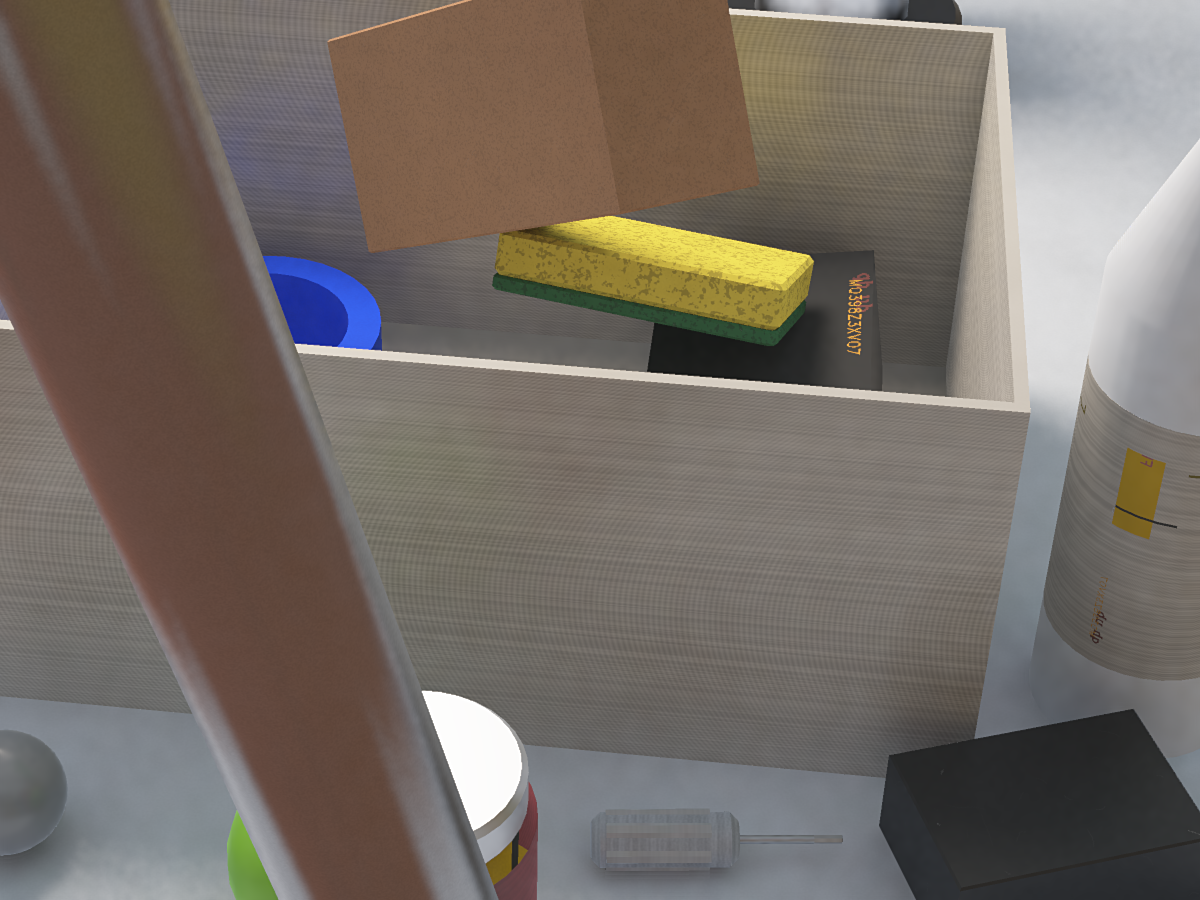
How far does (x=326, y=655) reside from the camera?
47.1cm

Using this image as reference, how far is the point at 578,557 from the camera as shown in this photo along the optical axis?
81.0cm

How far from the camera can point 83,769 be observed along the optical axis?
85.3 cm

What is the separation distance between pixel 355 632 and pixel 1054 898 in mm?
387

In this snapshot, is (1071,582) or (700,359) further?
(700,359)

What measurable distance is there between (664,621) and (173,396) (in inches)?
16.52

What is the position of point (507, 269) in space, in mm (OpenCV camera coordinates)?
(-36, -70, 913)

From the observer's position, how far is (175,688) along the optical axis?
86.9 cm

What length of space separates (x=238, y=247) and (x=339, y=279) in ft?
1.955

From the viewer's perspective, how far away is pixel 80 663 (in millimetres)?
866

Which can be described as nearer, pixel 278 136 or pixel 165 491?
pixel 165 491

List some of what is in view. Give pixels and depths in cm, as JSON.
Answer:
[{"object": "box", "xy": [539, 114], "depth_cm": 81.3}]

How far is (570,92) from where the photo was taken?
798 mm

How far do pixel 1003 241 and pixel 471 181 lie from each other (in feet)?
0.628

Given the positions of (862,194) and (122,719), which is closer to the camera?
(122,719)

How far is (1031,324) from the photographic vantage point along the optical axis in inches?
42.89

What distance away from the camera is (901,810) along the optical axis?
814mm

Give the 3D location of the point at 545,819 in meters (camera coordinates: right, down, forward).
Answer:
(-0.019, 0.131, 0.839)
